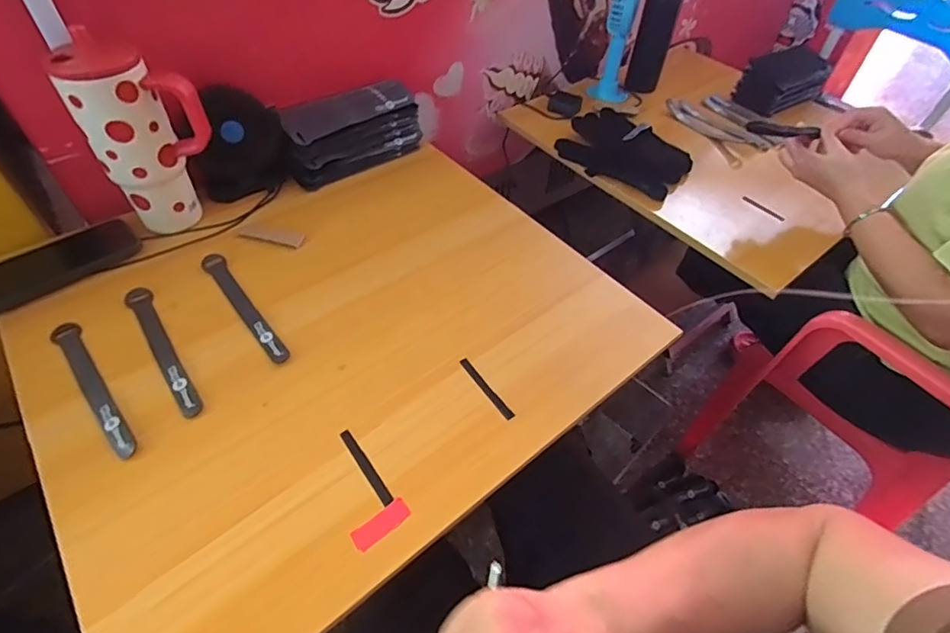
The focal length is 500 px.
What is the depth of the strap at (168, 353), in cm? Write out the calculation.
Edges: (134, 288), (197, 415)
True size ≈ 15.1 cm
Size in the image = √((197 - 134)² + (415 - 288)²) = 142 px
Depth = focal length × true size / size in the image = 500 × 15.1 / 142 = 53.2 cm
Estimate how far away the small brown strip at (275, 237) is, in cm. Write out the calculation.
Edges: (240, 229), (304, 242)
True size ≈ 8.6 cm
Size in the image = √((304 - 240)² + (242 - 229)²) = 65 px
Depth = focal length × true size / size in the image = 500 × 8.6 / 65 = 66.2 cm
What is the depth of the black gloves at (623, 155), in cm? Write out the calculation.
Edges: (571, 120), (686, 176)
True size ≈ 22.7 cm
Size in the image = √((686 - 571)² + (176 - 120)²) = 128 px
Depth = focal length × true size / size in the image = 500 × 22.7 / 128 = 88.7 cm
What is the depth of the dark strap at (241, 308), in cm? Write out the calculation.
Edges: (208, 255), (286, 361)
True size ≈ 15.2 cm
Size in the image = √((286 - 208)² + (361 - 255)²) = 132 px
Depth = focal length × true size / size in the image = 500 × 15.2 / 132 = 57.6 cm
